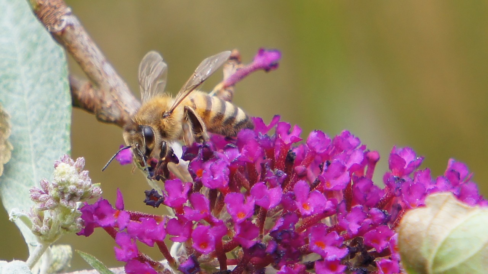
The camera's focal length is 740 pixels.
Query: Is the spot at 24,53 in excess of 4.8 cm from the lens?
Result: Yep
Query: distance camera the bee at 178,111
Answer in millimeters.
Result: I'd say 75 mm.
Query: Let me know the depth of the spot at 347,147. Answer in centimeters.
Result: Depth: 6.7 cm.
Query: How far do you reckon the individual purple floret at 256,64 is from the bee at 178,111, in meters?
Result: Around 0.013 m.
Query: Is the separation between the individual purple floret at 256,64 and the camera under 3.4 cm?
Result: Nope
